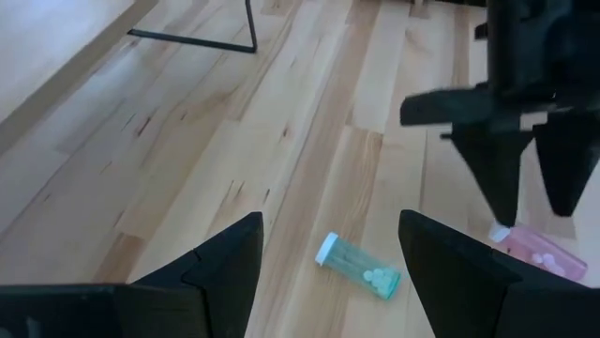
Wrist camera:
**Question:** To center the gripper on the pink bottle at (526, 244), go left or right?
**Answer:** Right.

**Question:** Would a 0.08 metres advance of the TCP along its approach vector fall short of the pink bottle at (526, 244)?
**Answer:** Yes

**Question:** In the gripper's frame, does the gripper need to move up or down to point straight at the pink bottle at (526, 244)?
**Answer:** Down.

